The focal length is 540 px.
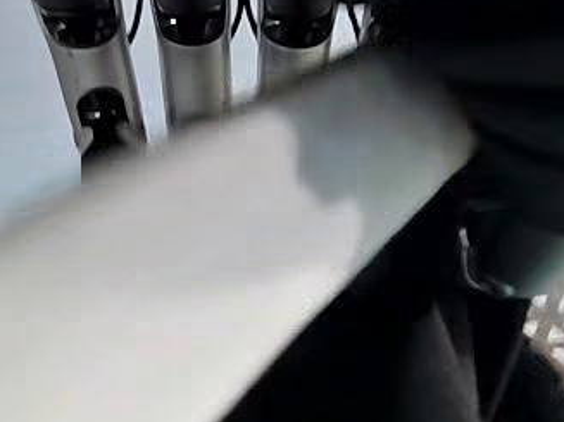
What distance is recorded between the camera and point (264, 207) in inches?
2.59

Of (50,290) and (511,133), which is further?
(511,133)

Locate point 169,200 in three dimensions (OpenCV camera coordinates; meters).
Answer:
(-0.013, -0.001, 0.060)

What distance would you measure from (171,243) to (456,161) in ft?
0.158

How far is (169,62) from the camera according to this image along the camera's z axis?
0.140m

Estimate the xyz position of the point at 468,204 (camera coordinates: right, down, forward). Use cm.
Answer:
(3.4, -0.1, 10.2)

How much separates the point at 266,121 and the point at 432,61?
0.083 ft

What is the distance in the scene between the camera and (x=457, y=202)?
10.2cm

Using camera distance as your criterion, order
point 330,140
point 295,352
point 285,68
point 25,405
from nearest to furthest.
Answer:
point 25,405
point 330,140
point 295,352
point 285,68

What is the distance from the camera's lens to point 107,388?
0.180ft

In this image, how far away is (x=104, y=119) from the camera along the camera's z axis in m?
0.147

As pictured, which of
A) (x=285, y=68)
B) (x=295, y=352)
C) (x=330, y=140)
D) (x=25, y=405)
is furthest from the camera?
(x=285, y=68)

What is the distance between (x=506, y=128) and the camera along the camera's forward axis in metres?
0.081

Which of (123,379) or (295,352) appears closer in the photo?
(123,379)

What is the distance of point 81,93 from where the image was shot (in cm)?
14.1

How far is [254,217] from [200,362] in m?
0.018

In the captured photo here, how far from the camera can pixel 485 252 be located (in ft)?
0.355

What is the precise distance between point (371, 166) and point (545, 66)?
24mm

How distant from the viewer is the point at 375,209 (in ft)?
0.245

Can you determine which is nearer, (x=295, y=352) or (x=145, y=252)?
(x=145, y=252)

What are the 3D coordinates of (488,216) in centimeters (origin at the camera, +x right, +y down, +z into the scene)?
(3.9, 0.1, 10.4)

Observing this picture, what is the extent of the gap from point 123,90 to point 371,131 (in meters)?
0.091

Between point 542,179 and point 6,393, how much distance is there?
82 millimetres
